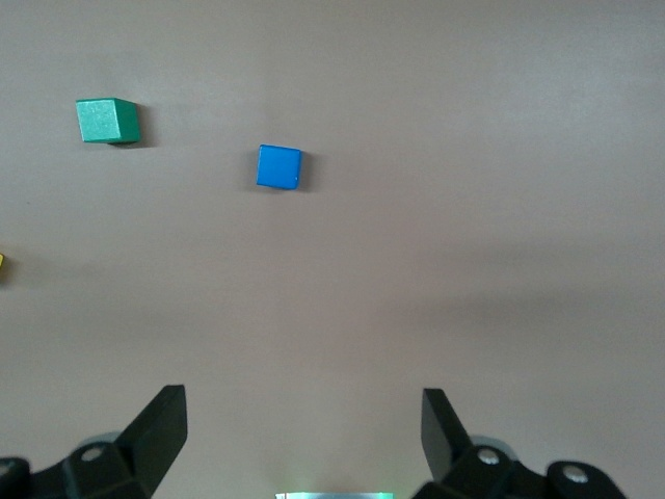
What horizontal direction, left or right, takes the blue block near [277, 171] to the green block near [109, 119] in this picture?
left

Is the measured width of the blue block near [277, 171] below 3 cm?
No.

